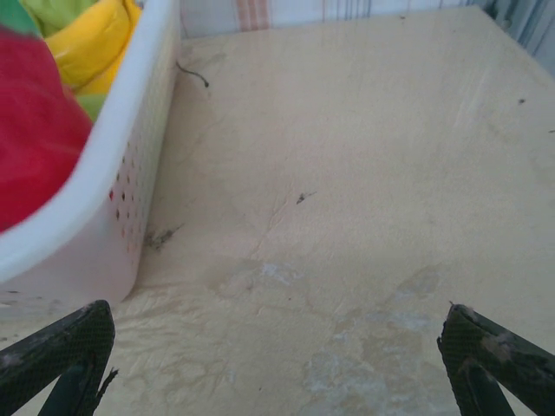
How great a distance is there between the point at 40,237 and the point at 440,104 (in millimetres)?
284

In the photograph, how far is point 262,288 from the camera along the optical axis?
7.42 inches

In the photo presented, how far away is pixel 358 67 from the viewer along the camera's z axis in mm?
321

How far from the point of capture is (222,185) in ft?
0.785

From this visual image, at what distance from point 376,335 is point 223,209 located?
0.392 feet

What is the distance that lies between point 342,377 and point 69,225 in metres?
0.131

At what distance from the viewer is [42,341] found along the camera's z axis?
0.225 ft

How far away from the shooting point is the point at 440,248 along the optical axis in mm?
194

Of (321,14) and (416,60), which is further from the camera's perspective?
(321,14)

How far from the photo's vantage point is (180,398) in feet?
0.517

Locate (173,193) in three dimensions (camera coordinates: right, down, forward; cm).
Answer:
(-7.1, -0.9, 23.9)

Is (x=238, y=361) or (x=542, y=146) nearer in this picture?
(x=238, y=361)

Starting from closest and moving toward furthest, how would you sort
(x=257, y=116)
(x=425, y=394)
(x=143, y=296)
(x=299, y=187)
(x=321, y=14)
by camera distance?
(x=425, y=394) → (x=143, y=296) → (x=299, y=187) → (x=257, y=116) → (x=321, y=14)

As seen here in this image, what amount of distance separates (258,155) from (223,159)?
27 mm

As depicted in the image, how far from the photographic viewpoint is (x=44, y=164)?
4.52 inches

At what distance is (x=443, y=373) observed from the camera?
0.154m

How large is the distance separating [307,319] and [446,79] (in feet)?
0.807

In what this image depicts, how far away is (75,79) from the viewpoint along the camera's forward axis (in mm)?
238

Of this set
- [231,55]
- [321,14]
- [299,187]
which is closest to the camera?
[299,187]

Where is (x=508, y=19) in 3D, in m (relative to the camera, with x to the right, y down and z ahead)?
(0.261, -0.208, 0.379)

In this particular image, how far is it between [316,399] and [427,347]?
5.8 centimetres

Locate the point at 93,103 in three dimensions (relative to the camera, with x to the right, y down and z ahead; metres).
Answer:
(-0.109, -0.061, 0.203)

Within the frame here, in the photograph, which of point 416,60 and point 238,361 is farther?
point 416,60
